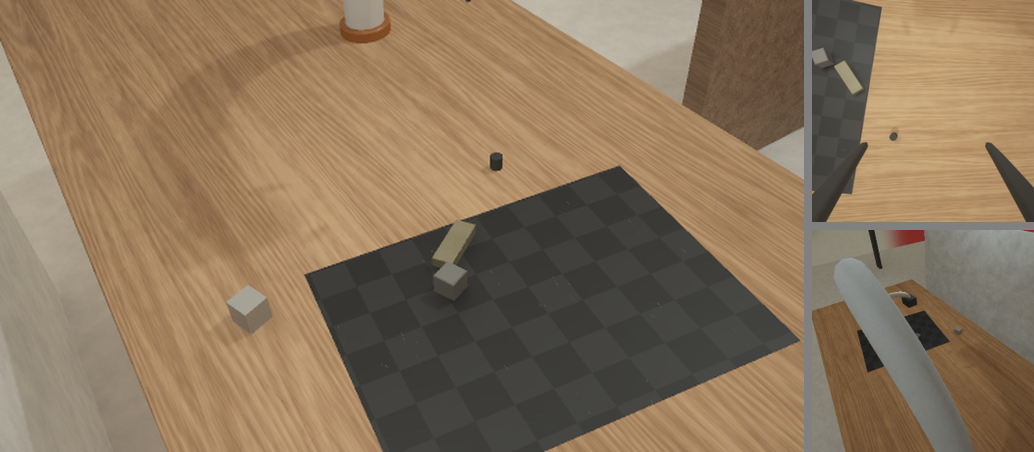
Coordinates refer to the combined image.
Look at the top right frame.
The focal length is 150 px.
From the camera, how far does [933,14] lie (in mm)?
367

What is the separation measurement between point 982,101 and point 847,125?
335 millimetres

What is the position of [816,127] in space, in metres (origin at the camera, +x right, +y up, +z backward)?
(-0.242, -0.039, -0.345)

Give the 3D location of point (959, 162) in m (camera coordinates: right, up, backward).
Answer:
(0.093, -0.131, -0.371)

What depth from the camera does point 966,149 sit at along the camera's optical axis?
1.224 ft

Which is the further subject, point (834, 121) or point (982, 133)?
point (982, 133)

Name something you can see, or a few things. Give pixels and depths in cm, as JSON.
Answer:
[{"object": "block", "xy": [849, 77], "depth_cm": 33.8}, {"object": "cap", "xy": [893, 136], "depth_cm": 34.0}]

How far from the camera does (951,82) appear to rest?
370mm

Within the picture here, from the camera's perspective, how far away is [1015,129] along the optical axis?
38.4 centimetres

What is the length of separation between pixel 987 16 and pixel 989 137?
31.6 centimetres

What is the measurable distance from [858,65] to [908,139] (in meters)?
0.21

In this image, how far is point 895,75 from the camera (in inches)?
14.16

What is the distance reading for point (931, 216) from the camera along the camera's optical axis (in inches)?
14.39

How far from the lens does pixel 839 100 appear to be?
34.9 cm

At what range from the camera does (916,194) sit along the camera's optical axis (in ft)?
1.19

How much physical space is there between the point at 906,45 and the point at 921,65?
2.38 inches
